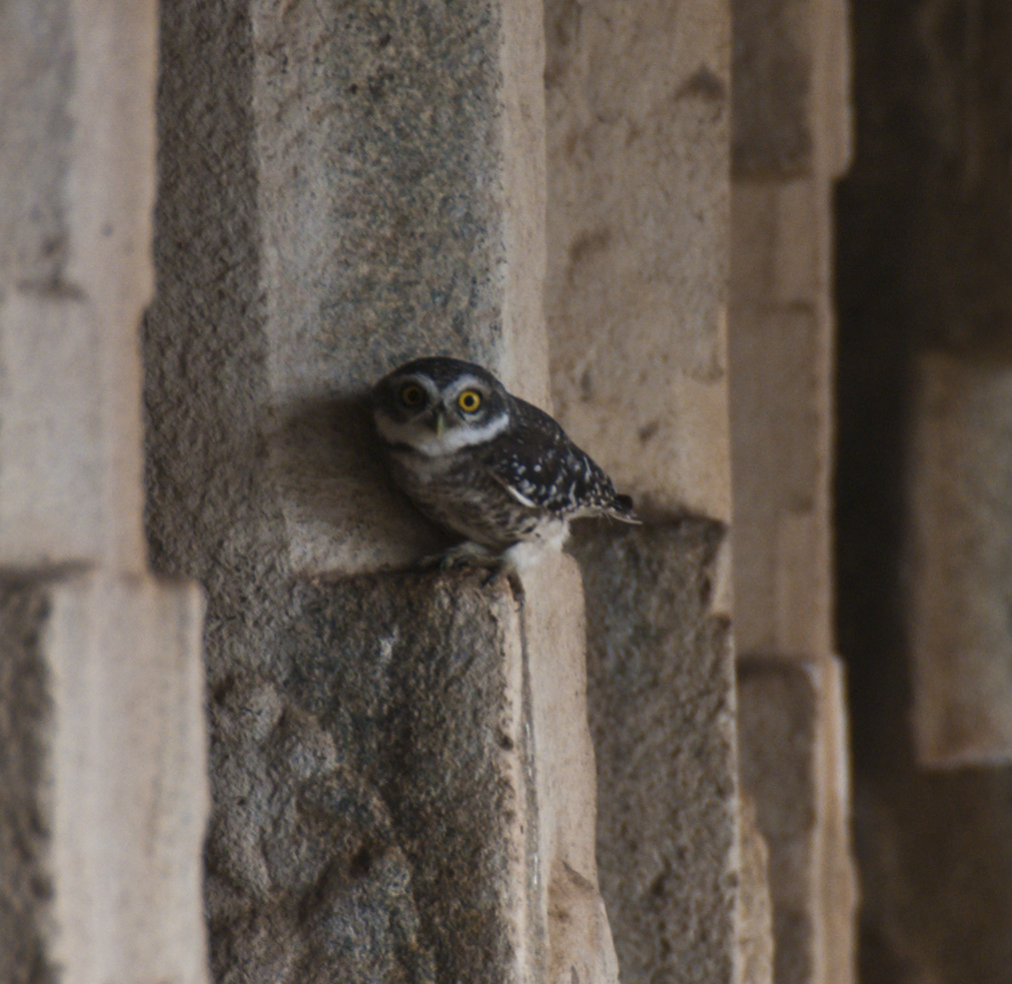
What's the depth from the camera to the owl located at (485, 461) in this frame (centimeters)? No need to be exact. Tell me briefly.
That's 114 cm.
